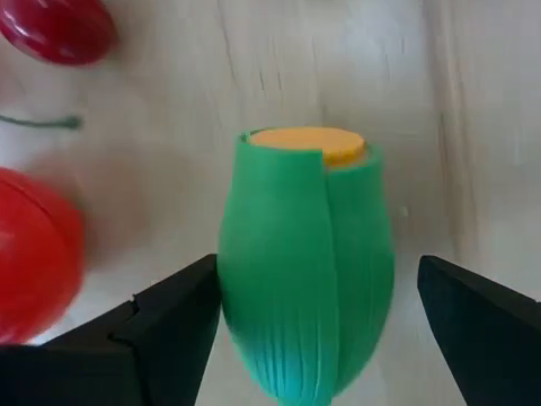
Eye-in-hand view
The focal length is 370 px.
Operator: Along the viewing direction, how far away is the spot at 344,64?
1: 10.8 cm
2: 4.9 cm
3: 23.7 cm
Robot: 1
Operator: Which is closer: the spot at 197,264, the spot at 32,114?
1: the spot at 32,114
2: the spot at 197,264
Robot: 2
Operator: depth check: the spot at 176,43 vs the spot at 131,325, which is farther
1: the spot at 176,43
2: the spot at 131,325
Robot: 1
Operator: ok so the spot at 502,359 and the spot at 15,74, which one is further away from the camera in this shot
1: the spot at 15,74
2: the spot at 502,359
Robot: 1
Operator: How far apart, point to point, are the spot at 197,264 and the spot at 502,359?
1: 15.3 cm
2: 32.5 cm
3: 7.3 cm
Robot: 3
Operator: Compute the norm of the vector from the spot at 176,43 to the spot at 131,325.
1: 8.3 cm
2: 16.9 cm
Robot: 1
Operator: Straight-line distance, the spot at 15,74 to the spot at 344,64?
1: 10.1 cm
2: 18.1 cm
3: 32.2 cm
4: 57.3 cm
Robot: 1
